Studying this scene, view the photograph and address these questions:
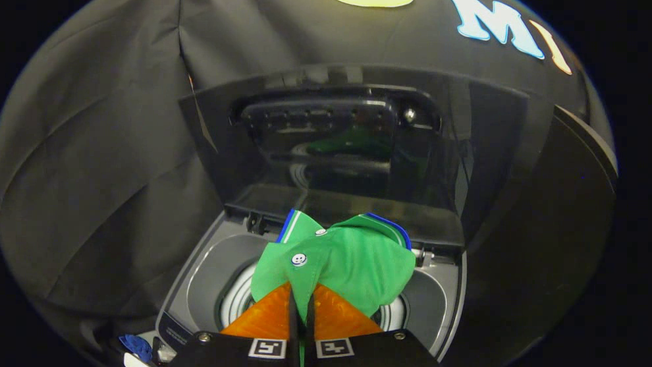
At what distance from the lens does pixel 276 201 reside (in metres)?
0.298

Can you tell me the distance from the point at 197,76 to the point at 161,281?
85.5 centimetres

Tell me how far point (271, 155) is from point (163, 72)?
564mm

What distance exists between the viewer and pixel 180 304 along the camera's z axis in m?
0.208

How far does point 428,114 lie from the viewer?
0.538ft

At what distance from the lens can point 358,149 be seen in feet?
0.680

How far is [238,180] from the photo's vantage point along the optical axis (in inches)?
11.27

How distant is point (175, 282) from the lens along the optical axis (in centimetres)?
23.0

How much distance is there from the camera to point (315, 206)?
0.286m

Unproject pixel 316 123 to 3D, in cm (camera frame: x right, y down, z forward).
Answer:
(-0.8, -6.4, 19.5)

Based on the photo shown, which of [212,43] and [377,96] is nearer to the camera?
[377,96]

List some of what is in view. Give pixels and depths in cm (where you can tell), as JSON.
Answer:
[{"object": "green shirt", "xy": [340, 263]}, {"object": "lid", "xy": [340, 138], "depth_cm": 20.2}, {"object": "washing machine", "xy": [208, 276], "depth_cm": 26.9}]

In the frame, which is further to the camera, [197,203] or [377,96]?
[197,203]

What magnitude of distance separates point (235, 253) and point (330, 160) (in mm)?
237

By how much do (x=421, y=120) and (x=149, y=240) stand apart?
0.809 meters

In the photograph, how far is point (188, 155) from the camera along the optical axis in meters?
0.576

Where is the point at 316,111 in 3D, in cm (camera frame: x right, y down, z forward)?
(-0.8, -7.6, 18.6)

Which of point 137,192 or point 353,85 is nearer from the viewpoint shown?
point 353,85
